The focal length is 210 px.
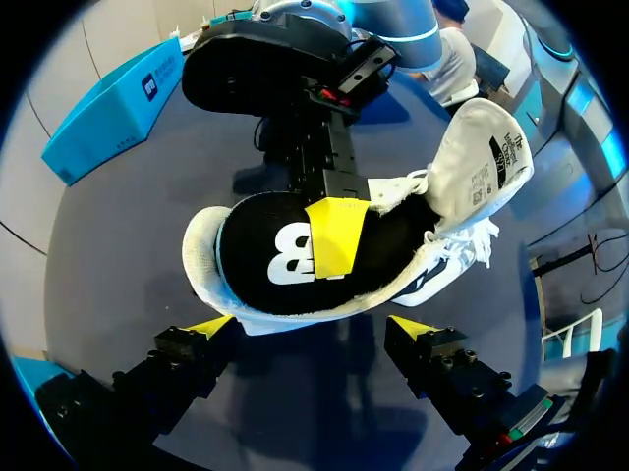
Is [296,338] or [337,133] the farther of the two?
[296,338]

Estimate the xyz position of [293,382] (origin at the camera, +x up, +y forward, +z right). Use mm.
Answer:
(-127, 154, -17)

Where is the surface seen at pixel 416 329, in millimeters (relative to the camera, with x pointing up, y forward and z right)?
(-37, 74, 43)

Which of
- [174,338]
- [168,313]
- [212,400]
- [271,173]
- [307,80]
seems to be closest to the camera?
[174,338]

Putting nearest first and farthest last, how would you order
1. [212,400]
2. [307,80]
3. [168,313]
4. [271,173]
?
[307,80]
[212,400]
[168,313]
[271,173]

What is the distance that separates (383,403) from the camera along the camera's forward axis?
0.481 ft

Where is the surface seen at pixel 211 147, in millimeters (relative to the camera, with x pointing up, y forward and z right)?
(130, 246, -141)

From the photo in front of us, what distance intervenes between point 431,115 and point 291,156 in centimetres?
39.8

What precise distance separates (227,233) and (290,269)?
3.3cm

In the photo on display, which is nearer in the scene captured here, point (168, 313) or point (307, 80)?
point (307, 80)

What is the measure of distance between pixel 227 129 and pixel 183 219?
0.513ft

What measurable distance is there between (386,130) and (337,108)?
241 millimetres

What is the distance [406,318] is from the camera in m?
0.181

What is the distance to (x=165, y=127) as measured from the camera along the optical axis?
26.7 cm

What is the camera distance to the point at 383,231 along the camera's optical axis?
118 mm

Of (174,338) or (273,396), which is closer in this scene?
(174,338)

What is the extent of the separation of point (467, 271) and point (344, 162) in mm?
221

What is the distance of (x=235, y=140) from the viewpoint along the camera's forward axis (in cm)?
25.2

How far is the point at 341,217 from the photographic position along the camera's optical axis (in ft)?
0.295

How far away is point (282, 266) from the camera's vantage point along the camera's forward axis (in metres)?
0.093

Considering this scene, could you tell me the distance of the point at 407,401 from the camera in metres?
0.147

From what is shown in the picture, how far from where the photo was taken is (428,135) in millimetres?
293
